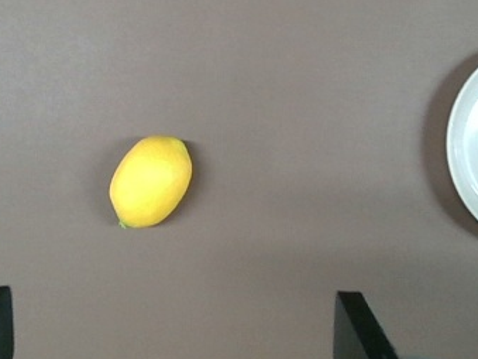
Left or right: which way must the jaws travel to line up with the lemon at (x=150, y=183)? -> left
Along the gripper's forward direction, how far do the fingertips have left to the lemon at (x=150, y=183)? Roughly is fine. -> 30cm
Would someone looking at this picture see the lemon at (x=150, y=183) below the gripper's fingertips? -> no
